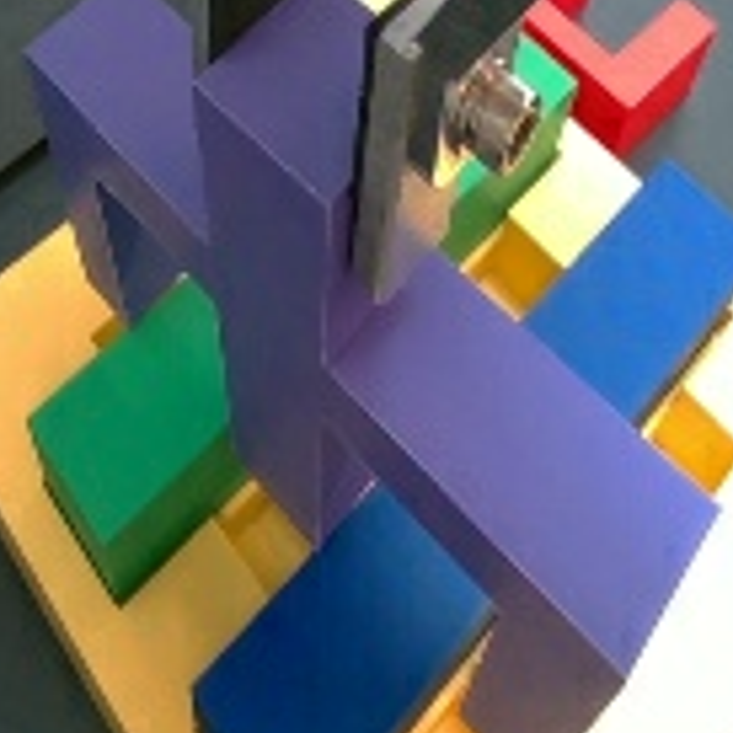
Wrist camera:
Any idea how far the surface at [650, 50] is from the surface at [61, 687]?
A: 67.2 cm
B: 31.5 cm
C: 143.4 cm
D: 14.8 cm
B
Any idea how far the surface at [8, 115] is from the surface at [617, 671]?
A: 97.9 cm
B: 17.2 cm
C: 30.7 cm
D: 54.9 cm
C
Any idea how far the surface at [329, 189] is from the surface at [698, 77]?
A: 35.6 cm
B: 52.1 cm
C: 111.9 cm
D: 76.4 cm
A
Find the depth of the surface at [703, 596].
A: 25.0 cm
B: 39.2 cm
A
